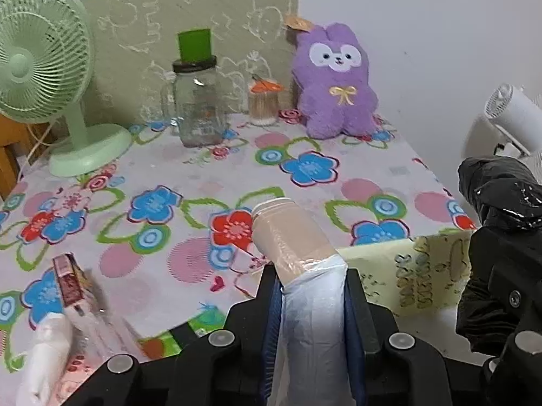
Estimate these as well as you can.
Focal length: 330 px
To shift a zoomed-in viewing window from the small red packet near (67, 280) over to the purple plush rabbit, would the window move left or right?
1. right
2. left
1. right

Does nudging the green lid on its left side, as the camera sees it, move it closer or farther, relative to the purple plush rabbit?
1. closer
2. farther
1. closer

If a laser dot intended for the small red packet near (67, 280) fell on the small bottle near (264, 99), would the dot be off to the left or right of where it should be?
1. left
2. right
2. right

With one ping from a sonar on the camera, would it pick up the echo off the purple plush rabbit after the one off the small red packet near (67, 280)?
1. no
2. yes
2. yes

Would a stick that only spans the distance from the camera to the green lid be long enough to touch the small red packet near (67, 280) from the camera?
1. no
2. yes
2. yes

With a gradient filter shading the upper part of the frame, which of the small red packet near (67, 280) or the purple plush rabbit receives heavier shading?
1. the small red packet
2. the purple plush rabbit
2. the purple plush rabbit

